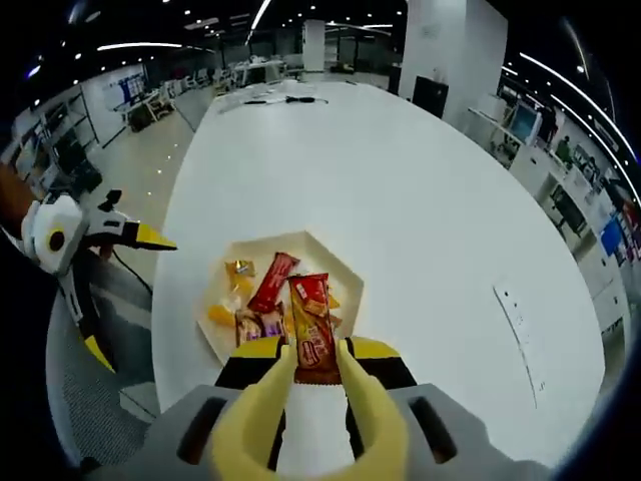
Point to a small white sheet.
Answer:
[520, 322]

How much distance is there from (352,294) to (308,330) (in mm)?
146

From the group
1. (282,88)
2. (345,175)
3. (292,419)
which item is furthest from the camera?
(282,88)

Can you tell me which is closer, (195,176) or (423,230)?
(423,230)

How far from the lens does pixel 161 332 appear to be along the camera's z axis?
23.7cm

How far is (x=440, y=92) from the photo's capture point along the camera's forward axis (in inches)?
64.39

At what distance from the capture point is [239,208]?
38.6cm

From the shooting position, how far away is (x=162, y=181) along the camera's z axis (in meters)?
2.08

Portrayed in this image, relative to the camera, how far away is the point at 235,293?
0.849ft

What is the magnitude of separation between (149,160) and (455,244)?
12.850 ft

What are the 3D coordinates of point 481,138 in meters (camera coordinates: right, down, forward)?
(2.023, -1.303, 1.768)

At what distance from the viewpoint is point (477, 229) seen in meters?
0.37

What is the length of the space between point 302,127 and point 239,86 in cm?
519.3

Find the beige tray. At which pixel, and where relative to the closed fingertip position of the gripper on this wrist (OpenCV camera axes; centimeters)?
[343, 268], offset (2.3, -2.4, 15.0)

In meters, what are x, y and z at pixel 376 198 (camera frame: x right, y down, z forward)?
(0.119, -0.092, 0.408)

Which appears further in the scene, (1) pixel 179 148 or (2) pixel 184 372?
(1) pixel 179 148

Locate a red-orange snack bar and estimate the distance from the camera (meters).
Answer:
[311, 336], 0.129 meters

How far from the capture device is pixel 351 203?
39.8 centimetres

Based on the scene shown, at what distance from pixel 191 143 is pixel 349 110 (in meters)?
0.65

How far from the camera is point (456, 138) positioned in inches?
27.22
